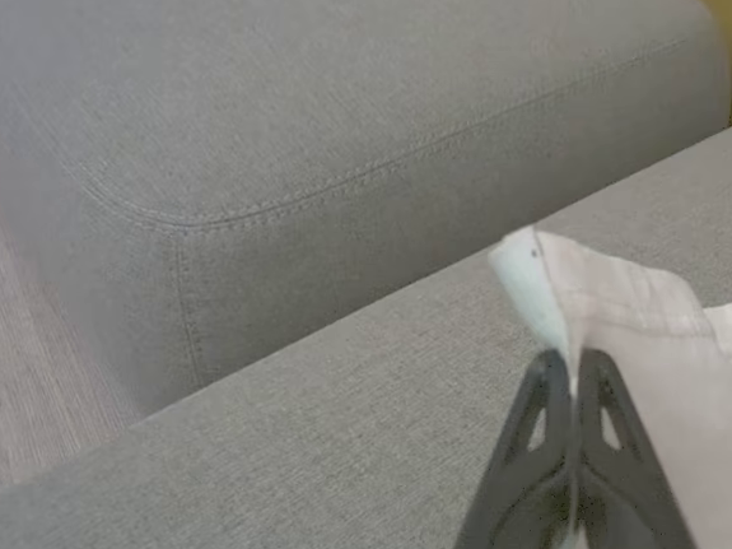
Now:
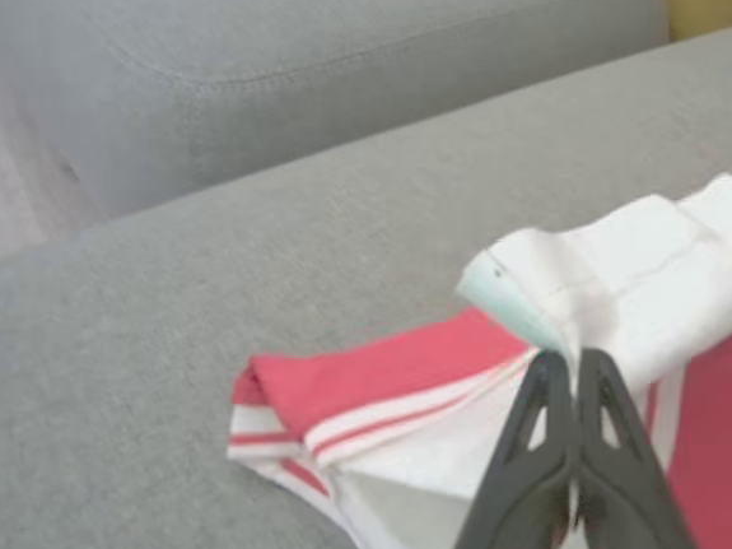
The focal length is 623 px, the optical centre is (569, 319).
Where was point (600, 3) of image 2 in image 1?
[659, 65]
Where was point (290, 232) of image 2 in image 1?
[301, 518]
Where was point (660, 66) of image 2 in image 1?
out of view
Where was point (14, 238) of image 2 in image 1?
[13, 355]
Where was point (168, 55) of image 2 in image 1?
[149, 190]
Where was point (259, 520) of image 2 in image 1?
out of view
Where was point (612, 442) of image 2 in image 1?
on the gripper
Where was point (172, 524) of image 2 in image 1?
out of view
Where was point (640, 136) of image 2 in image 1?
out of view
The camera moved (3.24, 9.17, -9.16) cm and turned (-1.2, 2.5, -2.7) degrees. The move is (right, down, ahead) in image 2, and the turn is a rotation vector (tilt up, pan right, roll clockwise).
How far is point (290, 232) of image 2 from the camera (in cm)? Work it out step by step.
In image 1: (301, 518)
Lens distortion: small
Without the rotation = (301, 518) rotated by (1.2, -2.5, 2.7) degrees = (261, 494)
Shift in y = 494 − 232 = 262 px
Pixels from centre = 494 − 319 = 175 px
Depth = (focal length × move down − pixels from centre × move ahead) / shift = (623 × 9.17 − 175 × (-9.16)) / 262 = (5712.91 − (-1603)) / 262 = 7315.91 / 262 = 27.9 cm
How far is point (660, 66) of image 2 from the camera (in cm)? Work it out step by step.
In image 1: out of view, so can't triangulate
Estimated depth ≈ 44.6 cm
